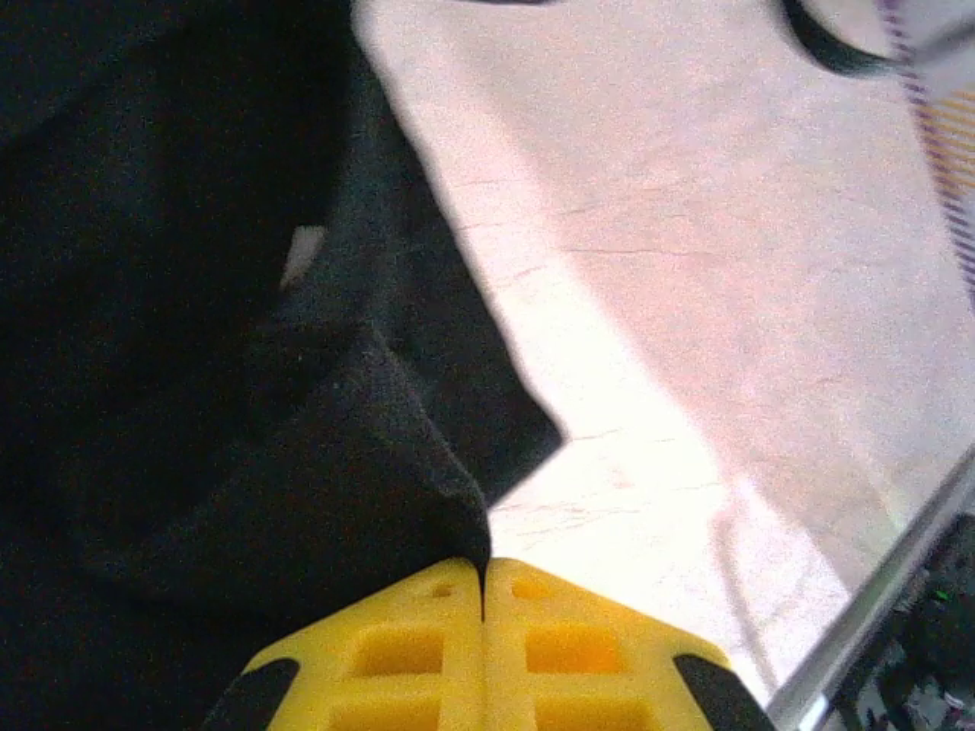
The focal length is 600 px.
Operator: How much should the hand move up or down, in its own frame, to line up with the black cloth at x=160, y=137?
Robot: up 56 millimetres
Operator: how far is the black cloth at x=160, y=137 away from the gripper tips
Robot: roughly 165 millimetres
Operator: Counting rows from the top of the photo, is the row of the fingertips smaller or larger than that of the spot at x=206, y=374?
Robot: larger
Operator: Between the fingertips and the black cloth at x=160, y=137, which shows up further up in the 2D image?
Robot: the black cloth at x=160, y=137
